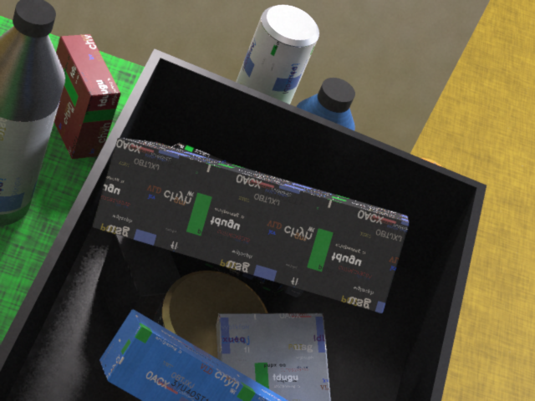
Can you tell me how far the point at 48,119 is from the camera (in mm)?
1165

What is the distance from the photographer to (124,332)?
1.015 m

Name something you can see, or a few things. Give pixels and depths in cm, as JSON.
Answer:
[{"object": "box", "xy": [252, 222], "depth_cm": 103.3}]

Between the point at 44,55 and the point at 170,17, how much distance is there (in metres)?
0.636

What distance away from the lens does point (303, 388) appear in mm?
1073

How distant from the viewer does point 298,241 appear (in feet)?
3.382

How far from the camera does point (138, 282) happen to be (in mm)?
1150

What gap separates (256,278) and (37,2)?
0.942ft

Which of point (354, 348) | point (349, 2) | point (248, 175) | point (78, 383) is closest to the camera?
point (248, 175)

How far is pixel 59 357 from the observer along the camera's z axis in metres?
1.155

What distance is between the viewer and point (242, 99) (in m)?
1.256

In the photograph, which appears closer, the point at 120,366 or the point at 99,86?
the point at 120,366

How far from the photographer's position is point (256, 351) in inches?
42.59

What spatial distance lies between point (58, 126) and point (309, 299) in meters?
0.270

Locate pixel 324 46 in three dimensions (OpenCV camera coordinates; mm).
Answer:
(66, -178, 1743)

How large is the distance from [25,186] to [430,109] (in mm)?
694

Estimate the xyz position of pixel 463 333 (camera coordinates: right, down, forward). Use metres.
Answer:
(0.292, 0.199, 2.245)

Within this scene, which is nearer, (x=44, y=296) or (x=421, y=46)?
(x=44, y=296)
